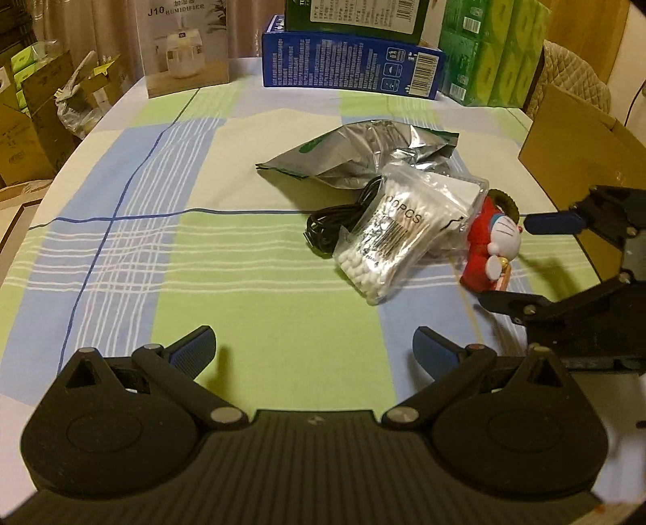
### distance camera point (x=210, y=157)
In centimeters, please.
about 28.0 cm

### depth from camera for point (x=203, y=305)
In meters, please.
about 0.184 m

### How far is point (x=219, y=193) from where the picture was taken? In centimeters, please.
about 24.9 cm

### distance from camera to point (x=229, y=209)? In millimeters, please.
about 237 mm

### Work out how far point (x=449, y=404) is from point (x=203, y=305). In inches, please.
about 6.3 in

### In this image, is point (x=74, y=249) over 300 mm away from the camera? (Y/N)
N

